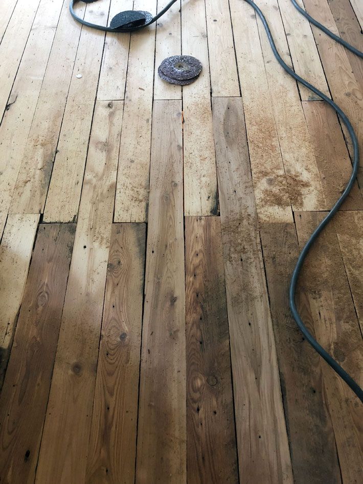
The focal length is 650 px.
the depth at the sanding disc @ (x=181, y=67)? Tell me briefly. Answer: Looks like 2.71 m.
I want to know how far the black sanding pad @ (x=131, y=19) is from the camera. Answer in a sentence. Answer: It's 2.87 m away.
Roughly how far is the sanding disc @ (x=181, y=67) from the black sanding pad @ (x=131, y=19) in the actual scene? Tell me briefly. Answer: Straight line: 0.37 m.
